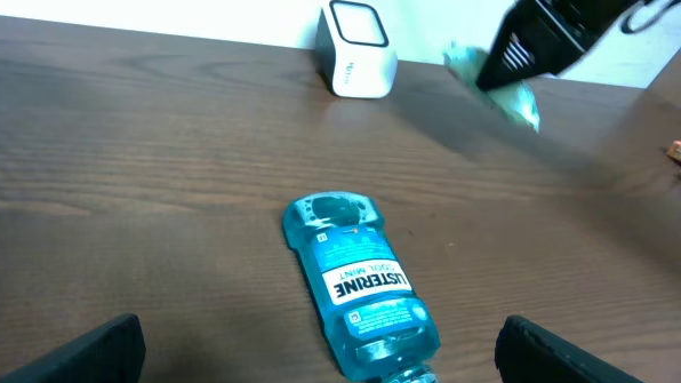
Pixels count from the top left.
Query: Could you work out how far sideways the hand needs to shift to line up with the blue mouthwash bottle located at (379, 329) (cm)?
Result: It's 3.6 cm right.
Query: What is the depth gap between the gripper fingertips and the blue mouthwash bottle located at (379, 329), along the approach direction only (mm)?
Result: 88 mm in the pointing direction.
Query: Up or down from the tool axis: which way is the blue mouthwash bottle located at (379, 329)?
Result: It's down.
